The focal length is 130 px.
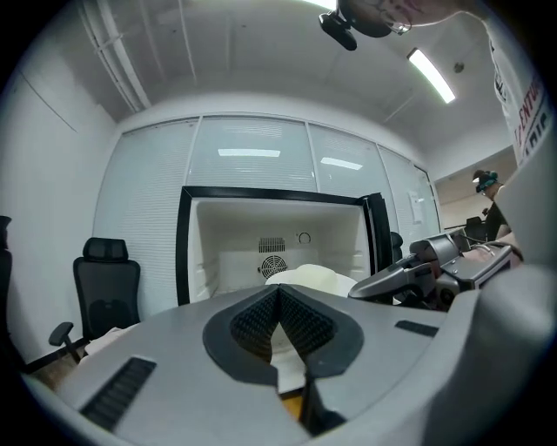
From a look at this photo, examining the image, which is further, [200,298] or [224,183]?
[224,183]

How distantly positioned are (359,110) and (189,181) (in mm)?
2501

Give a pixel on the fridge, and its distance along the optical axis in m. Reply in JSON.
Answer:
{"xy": [271, 244], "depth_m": 0.413}

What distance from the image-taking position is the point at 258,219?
12.22 inches

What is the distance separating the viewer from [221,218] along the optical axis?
26.0 centimetres

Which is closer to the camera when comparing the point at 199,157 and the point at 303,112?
the point at 199,157

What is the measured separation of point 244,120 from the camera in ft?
3.490

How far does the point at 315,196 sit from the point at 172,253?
97.3cm

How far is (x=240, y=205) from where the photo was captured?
0.721ft

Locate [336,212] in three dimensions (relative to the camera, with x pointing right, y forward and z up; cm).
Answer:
(14.1, 30.0, 1.9)

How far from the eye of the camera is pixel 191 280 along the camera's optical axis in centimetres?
16.6

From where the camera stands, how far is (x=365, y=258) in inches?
10.62

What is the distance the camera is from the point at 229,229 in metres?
0.379

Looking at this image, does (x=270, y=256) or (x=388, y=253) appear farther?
(x=270, y=256)

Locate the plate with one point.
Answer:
(285, 278)

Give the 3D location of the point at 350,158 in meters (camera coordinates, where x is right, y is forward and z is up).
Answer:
(0.764, 1.208, 0.656)

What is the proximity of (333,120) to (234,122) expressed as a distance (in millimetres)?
1150

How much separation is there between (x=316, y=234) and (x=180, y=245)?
0.405 m

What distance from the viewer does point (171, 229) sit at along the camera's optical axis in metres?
0.770
